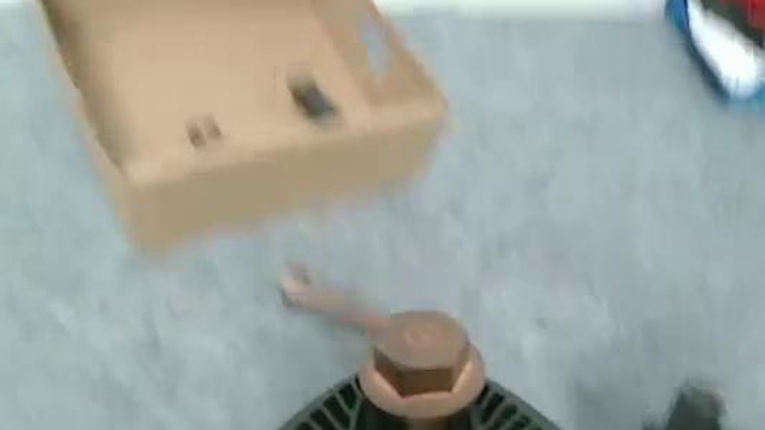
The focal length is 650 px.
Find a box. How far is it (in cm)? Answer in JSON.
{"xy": [274, 144], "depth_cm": 33.9}
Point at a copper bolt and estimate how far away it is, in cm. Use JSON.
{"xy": [419, 366], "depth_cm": 11.0}
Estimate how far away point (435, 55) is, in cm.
53.0
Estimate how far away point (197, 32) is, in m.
0.46
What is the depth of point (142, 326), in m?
0.34
